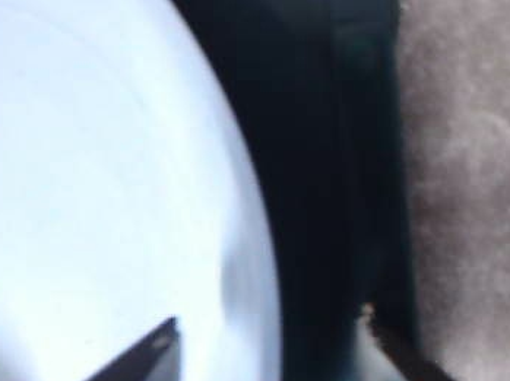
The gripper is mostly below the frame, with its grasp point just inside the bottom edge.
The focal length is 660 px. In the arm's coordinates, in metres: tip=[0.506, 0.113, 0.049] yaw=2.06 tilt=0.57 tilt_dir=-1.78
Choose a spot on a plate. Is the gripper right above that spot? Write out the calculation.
Plate: at (13, 151)
Where the gripper would land: (285, 360)
Offset right in the image ≈ -0.079 m
Offset up in the image ≈ 0.042 m
Image right, in the arm's axes = (cos(yaw), sin(yaw)) = (cos(2.06), sin(2.06)) = (-0.470, 0.883)
Image up, in the arm's axes = (-sin(yaw), cos(yaw)) = (-0.883, -0.470)
Move = offset right × image right + offset up × image up = -0.079 × (-0.470, 0.883) + 0.042 × (-0.883, -0.470) = (0.000, -0.089) m
New position = tip + move = (0.506, 0.113) + (0.000, -0.089) = (0.506, 0.024) m
Distance to move = √(0.000² + (-0.089)²) = 0.089 m
Lined up (within 0.02 m)? 0.089 ≥ 0.02, so no
